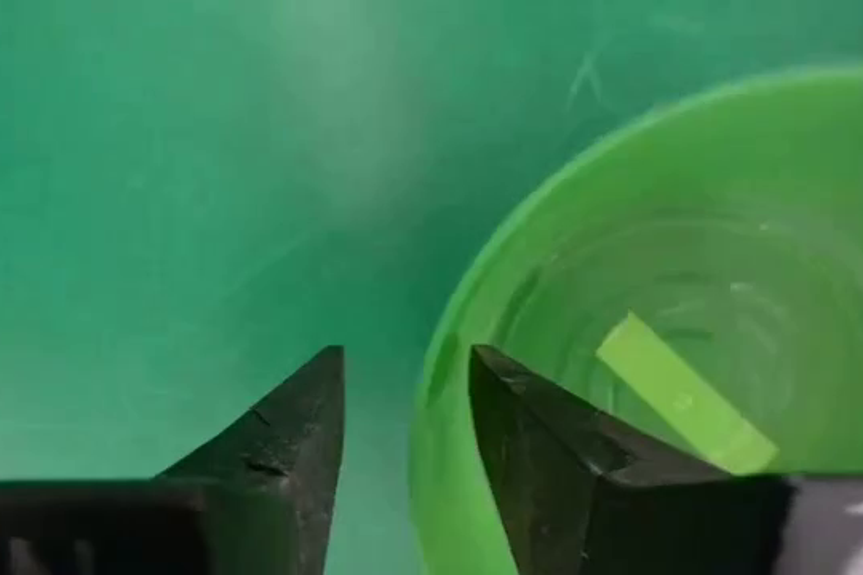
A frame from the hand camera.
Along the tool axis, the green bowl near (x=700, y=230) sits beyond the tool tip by 2.1 cm.
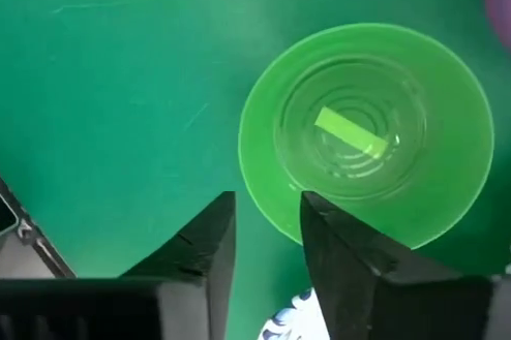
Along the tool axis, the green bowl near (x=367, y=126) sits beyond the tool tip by 10.7 cm.
